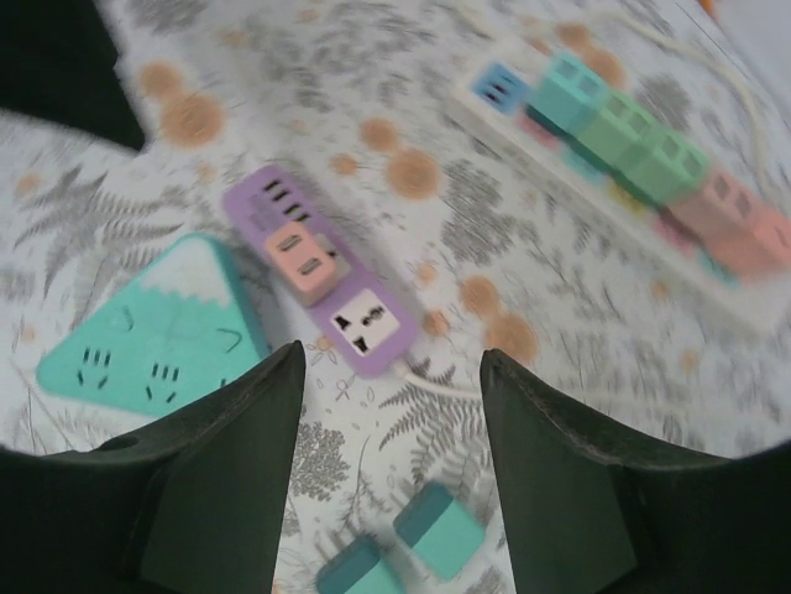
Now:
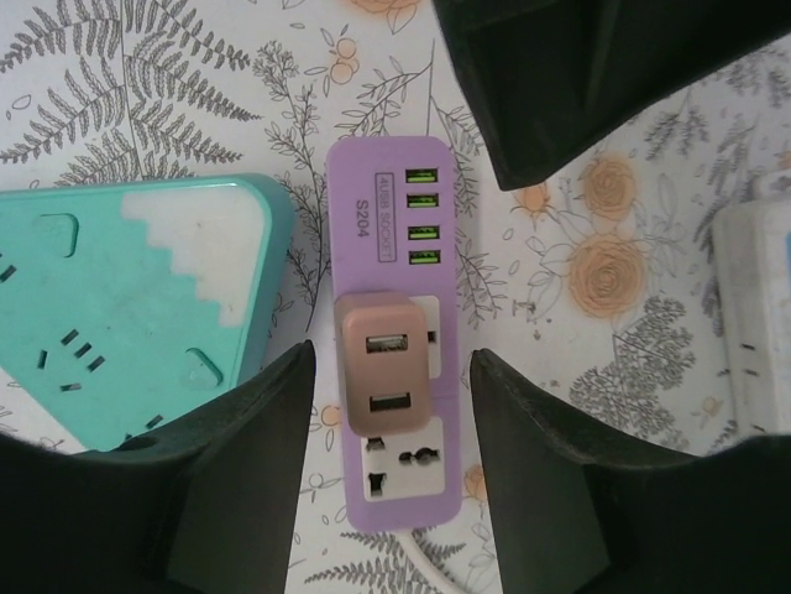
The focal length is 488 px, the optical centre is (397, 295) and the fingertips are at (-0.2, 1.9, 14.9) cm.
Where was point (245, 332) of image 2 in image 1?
[235, 303]
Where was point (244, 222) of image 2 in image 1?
[200, 252]
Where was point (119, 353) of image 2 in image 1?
[183, 359]
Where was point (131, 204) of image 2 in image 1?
[144, 282]
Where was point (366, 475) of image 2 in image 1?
[352, 343]
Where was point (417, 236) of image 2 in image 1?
[291, 213]
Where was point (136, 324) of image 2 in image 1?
[182, 338]
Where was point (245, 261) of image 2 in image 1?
[213, 270]
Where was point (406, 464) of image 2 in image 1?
[369, 324]
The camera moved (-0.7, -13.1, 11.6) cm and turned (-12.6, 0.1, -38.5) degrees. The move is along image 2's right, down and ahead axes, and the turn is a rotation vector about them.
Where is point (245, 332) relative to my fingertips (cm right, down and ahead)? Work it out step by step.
Match in image 1: (235, 303)
Lens distortion: small
Without the rotation = (235, 303) rotated by (12.6, -0.1, 38.5) degrees = (294, 93)
Shift in y = 93 − 332 = -239 px
Pixels from centre = 93 − 295 = -202 px
Depth = (focal length × move down − pixels from centre × move ahead) / shift = (488 × (-13.1) − (-202) × 11.6) / (-239) = (-6392.8 − (-2343.2)) / (-239) = -4049.6 / (-239) = 16.9 cm
Right of the camera = (x − centre x) × depth / focal length = (245 − 397) × 16.9 / 488 = -5.3 cm
Down from the camera = (y − centre y) × depth / focal length = (332 − 295) × 16.9 / 488 = 1.3 cm
From the fingertips = (right, down, depth) − fingertips = (-5.3, 1.3, 16.9) − (-0.2, 1.9, 14.9) = (-5.1, -0.6, 2.0) cm
Is that point where the fingertips would close? no
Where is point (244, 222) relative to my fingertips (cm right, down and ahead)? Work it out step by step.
Match in image 1: (200, 252)
Lens distortion: small
Without the rotation = (200, 252) rotated by (12.6, -0.1, 38.5) degrees = (296, 23)
Shift in y = 23 − 222 = -199 px
Pixels from centre = 23 − 295 = -272 px
Depth = (focal length × move down − pixels from centre × move ahead) / shift = (488 × (-13.1) − (-272) × 11.6) / (-199) = (-6392.8 − (-3155.2)) / (-199) = -3237.6 / (-199) = 16.3 cm
Right of the camera = (x − centre x) × depth / focal length = (244 − 397) × 16.3 / 488 = -5.1 cm
Down from the camera = (y − centre y) × depth / focal length = (222 − 295) × 16.3 / 488 = -2.4 cm
From the fingertips = (right, down, depth) − fingertips = (-5.1, -2.4, 16.3) − (-0.2, 1.9, 14.9) = (-4.9, -4.3, 1.4) cm
Is that point where the fingertips would close? no
